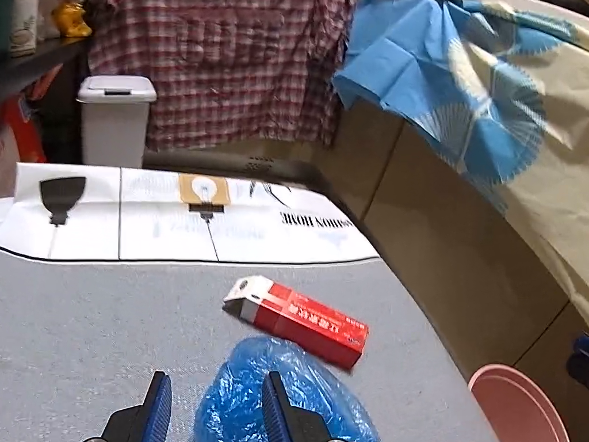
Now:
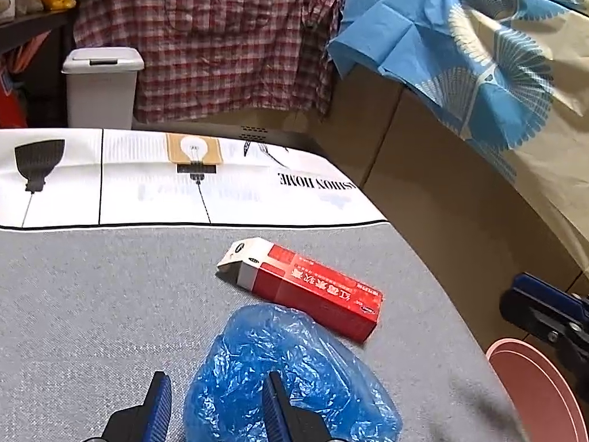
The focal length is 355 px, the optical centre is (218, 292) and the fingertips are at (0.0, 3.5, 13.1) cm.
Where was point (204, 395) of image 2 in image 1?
[212, 410]
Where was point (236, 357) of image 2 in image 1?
[238, 381]
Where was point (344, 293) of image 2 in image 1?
[333, 326]
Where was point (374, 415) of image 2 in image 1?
[353, 431]
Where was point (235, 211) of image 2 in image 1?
[240, 249]
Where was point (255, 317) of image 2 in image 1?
[254, 347]
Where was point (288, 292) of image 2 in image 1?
[284, 325]
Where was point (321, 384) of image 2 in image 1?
[308, 404]
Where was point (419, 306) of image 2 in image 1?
[404, 337]
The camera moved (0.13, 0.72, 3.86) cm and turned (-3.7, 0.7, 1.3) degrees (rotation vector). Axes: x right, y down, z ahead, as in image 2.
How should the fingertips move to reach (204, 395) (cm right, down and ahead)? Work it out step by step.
Same point in image 1: (212, 410)
Lens distortion: too large to triangulate
Estimated depth ≈ 14.3 cm
Right of the camera ≈ -0.6 cm
Down from the camera ≈ 4.3 cm
From the fingertips = (right, down, depth) - fingertips = (-0.6, 4.3, 14.3) - (0.0, 3.5, 13.1) = (-0.6, 0.8, 1.2) cm
Would the fingertips close on that exact spot? maybe
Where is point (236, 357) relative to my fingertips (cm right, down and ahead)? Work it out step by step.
Same point in image 1: (238, 381)
Lens distortion: small
With the camera's turn undone = (238, 381) rotated by (3.7, -0.7, -1.3) degrees = (235, 357)
Shift in x = 235 - 236 = -1 px, too small to triangulate
Estimated depth ≈ 15.7 cm
Right of the camera = (x - centre x) · depth / focal length = (236 - 218) · 15.7 / 355 = 0.8 cm
Down from the camera = (y - centre y) · depth / focal length = (357 - 292) · 15.7 / 355 = 2.9 cm
From the fingertips = (right, down, depth) - fingertips = (0.8, 2.9, 15.7) - (0.0, 3.5, 13.1) = (0.8, -0.6, 2.6) cm
Would the fingertips close on that exact spot? no
